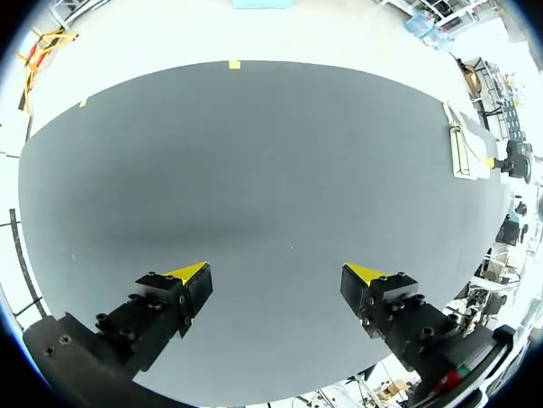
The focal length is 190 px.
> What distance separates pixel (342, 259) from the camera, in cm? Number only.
26.6
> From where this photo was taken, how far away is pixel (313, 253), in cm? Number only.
25.5
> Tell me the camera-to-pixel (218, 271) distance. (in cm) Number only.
23.1
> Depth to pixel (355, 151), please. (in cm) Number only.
25.9
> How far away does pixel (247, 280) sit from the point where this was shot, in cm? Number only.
23.9
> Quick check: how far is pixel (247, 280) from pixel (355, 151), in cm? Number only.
24.1
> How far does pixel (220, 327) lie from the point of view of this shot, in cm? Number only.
23.6
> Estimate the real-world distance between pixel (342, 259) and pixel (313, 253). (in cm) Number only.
5.2
